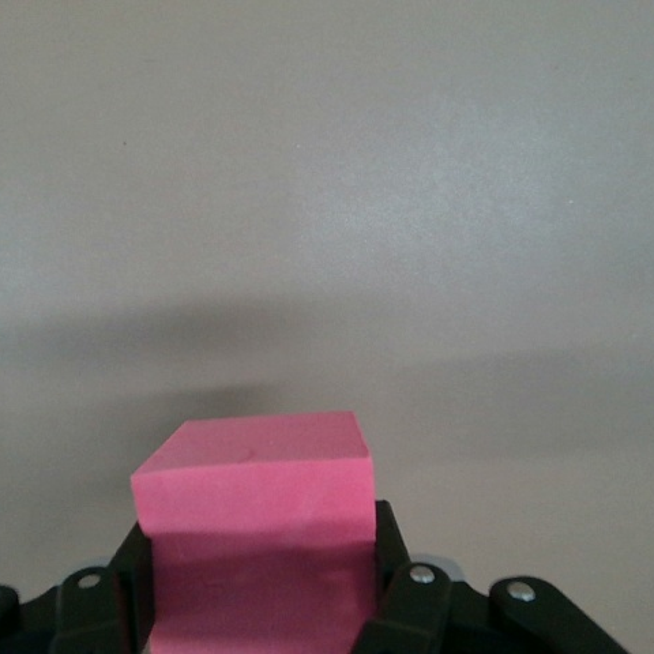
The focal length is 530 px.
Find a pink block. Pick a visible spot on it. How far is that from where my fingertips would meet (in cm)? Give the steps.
Where the fingertips would meet: at (269, 521), depth ≈ 16.4 cm
Pink block: at (254, 504), depth ≈ 12.9 cm
Ahead = object depth − fingertip depth = 12.9 − 16.4 = -3.5 cm
Right of the fingertips ≈ -0.2 cm
Down from the fingertips ≈ -1.7 cm
Distance = √(ahead² + right² + down²) = √((-3.5)² + (-0.2)² + (-1.7)²) = 3.9 cm
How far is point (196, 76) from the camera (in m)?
0.29
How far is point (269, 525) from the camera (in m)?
0.13
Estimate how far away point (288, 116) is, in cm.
29.6
